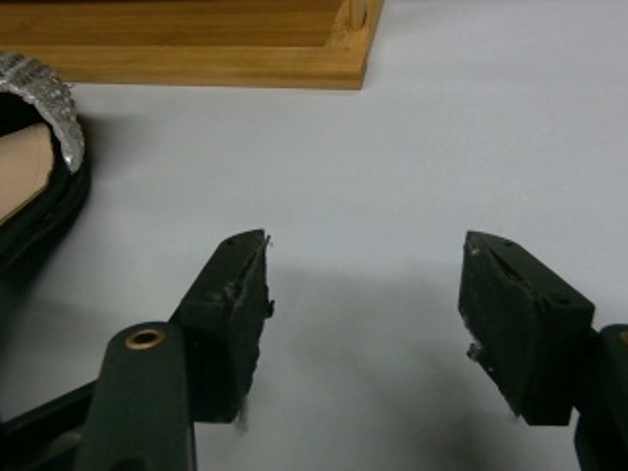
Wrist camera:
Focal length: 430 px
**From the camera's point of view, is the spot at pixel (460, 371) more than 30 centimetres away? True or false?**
false

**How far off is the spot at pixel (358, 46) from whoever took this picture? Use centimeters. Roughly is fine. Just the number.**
20

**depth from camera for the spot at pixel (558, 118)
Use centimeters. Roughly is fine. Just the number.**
17

